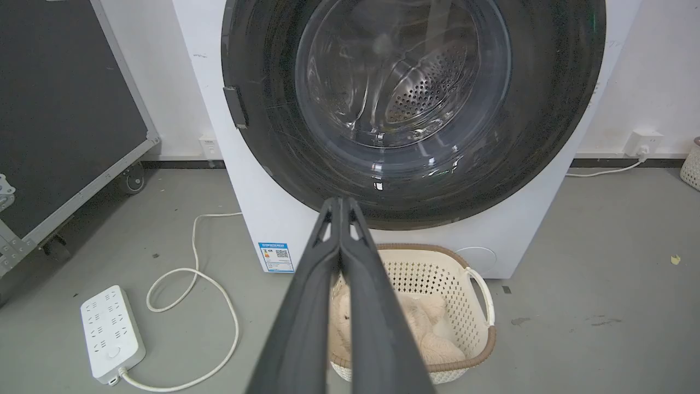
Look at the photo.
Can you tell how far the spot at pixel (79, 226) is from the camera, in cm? 94.7 cm
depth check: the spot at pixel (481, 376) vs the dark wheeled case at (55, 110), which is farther the dark wheeled case at (55, 110)
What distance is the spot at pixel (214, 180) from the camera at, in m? 1.132 m
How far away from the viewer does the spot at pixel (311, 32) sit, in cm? 37.3 cm
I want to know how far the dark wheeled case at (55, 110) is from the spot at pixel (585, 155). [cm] 178.8 cm
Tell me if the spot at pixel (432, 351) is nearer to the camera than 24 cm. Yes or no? no
